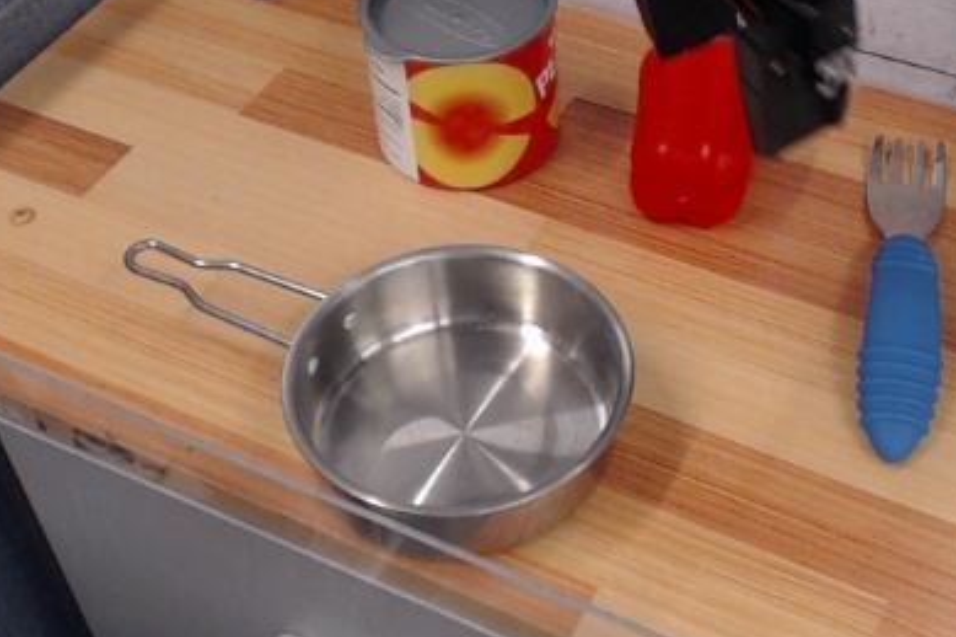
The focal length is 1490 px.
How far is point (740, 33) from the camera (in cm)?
36.7
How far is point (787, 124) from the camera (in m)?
0.40
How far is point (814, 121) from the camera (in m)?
0.40
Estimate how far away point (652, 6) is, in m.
0.42
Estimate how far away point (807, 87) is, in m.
0.39
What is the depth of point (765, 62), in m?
0.36
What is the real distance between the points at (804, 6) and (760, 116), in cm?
4.6
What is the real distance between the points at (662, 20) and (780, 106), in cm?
6.6
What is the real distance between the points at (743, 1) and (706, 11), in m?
0.05
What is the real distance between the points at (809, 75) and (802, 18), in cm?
1.5
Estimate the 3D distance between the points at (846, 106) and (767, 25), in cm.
4.4
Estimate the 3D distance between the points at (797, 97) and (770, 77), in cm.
2.6
